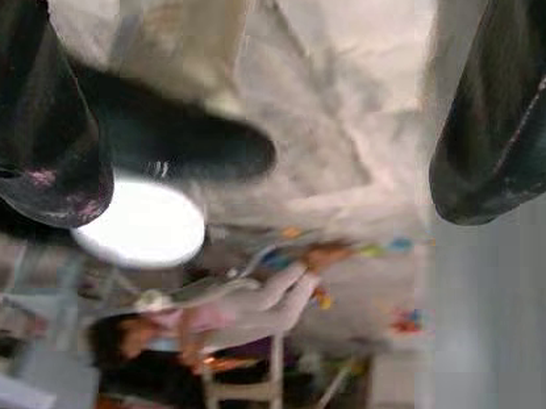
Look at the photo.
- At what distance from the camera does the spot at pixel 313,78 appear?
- 116.8 cm
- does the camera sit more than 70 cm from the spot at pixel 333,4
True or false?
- true
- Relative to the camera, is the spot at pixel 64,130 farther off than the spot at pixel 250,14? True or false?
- false
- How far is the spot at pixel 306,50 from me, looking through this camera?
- 111.2 cm
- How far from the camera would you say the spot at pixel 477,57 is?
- 7.8 cm
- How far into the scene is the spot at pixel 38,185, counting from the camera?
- 8.6 cm
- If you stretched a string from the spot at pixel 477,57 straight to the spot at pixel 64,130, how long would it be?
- 6.3 cm
